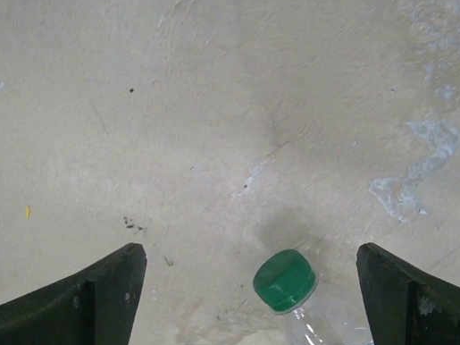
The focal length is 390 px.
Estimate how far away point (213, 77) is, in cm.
20.4
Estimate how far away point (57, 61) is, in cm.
20.7
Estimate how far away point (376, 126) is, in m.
0.207
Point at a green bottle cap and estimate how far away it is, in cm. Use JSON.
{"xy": [285, 276], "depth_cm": 19.5}
